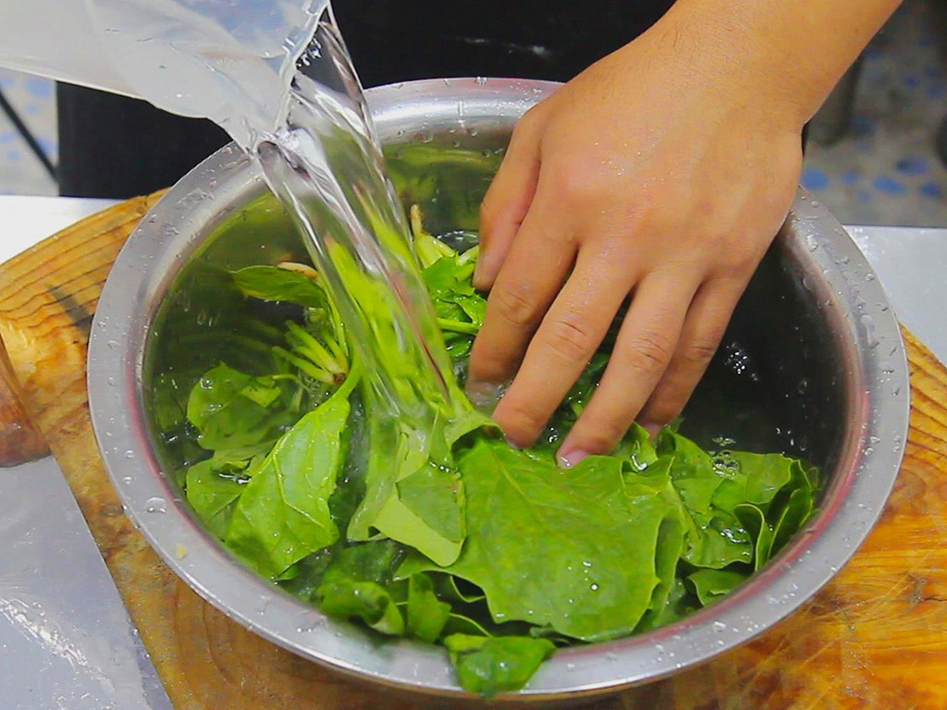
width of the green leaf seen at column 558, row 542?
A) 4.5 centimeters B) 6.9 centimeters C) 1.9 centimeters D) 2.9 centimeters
B
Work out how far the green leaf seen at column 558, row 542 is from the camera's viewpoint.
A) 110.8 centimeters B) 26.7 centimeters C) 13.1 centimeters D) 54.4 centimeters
D
